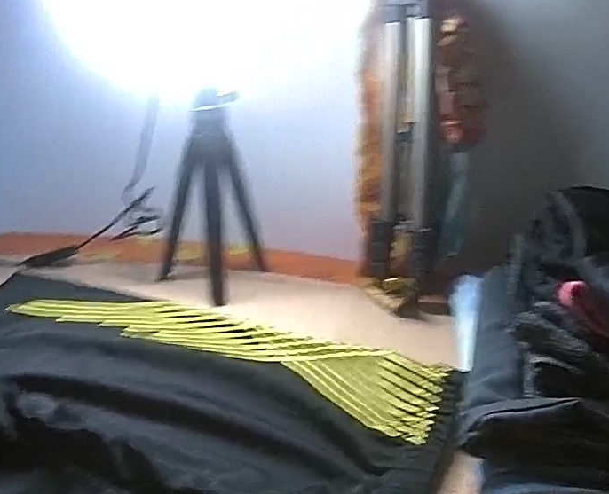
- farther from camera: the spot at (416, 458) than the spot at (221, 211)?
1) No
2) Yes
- 1
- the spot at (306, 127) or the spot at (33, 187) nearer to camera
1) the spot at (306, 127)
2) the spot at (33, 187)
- 1
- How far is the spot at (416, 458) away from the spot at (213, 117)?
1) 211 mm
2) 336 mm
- 2
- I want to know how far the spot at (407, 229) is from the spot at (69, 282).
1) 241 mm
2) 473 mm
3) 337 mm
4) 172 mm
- 3
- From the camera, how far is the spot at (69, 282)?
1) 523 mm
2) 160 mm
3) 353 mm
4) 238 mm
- 1
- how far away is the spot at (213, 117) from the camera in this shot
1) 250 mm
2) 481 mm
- 2
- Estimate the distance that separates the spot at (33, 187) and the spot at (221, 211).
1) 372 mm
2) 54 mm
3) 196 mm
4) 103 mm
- 1
